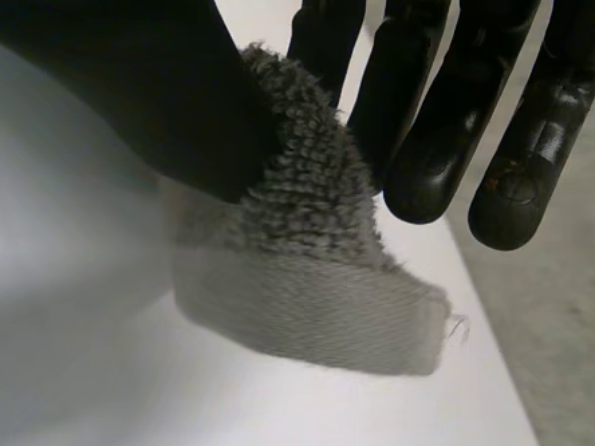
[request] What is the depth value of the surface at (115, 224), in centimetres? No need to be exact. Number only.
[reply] 30
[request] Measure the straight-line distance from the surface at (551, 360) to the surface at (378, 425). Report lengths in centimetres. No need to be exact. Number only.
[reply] 34
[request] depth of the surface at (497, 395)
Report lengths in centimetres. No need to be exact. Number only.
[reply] 61
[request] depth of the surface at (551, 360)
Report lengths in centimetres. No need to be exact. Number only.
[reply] 63
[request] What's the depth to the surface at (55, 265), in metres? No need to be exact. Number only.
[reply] 0.27
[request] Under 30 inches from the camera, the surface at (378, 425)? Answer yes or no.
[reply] yes
